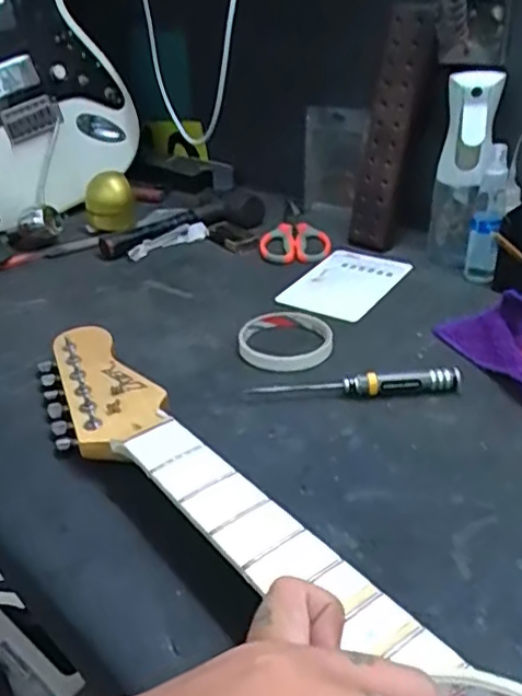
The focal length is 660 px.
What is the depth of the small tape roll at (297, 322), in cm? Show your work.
Edges: (237, 341), (333, 341)
Physical size parallel to the image plane ≈ 8.7 cm
Size in pixels = 333 − 237 = 96 px
Depth = focal length × physical size / size in pixels = 660 × 8.7 / 96 = 59.8 cm
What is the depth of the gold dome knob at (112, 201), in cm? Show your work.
Edges: (109, 170), (109, 232)
Physical size parallel to the image plane ≈ 8.2 cm
Size in pixels = 232 − 170 = 62 px
Depth = focal length × physical size / size in pixels = 660 × 8.2 / 62 = 87.3 cm
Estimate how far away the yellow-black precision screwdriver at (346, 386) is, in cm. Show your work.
Edges: (247, 391), (461, 379)
Physical size parallel to the image plane ≈ 17.4 cm
Size in pixels = √((461 − 247)² + (391 − 379)²) = 214 px
Depth = focal length × physical size / size in pixels = 660 × 17.4 / 214 = 53.7 cm
